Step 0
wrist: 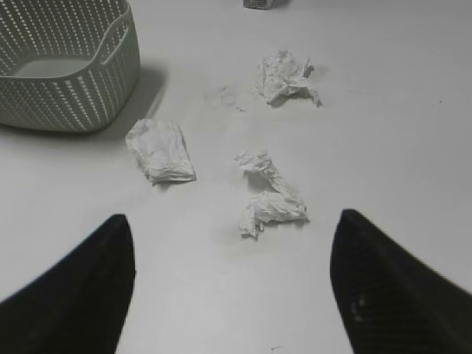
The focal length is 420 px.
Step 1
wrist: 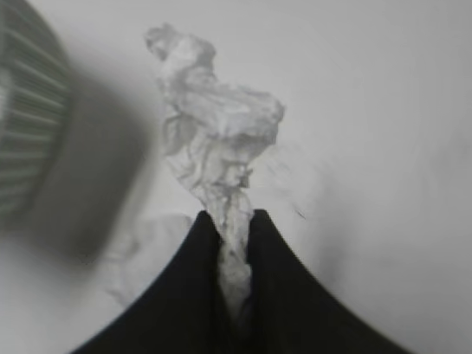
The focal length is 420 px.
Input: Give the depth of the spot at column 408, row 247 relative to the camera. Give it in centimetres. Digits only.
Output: 27.2
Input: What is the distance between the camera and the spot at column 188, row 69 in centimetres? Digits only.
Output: 13.0
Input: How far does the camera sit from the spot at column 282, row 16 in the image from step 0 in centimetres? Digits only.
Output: 56.7
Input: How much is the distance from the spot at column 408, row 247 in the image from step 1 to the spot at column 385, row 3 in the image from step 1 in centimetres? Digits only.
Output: 16.8
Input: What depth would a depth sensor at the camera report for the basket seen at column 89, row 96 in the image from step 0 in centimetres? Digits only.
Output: 41.3
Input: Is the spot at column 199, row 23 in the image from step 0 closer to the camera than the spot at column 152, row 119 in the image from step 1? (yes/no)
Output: no
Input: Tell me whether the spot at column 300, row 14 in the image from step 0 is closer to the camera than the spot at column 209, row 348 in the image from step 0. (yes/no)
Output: no
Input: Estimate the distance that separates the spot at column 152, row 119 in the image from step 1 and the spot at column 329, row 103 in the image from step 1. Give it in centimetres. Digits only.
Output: 12.6
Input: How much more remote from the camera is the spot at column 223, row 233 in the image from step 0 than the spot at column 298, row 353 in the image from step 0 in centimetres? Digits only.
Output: 6.6
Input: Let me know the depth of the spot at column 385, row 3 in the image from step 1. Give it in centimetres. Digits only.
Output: 29.4
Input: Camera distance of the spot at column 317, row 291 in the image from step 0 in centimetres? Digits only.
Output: 32.8
